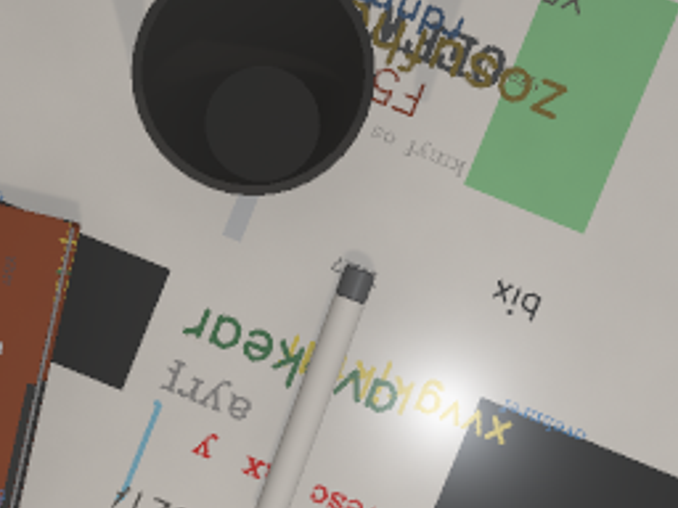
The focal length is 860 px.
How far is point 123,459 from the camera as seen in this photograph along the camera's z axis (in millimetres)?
328

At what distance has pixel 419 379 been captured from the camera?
336mm

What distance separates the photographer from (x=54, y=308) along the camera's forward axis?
0.324 metres

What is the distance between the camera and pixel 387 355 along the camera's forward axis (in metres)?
0.336

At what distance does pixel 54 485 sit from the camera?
0.326 m
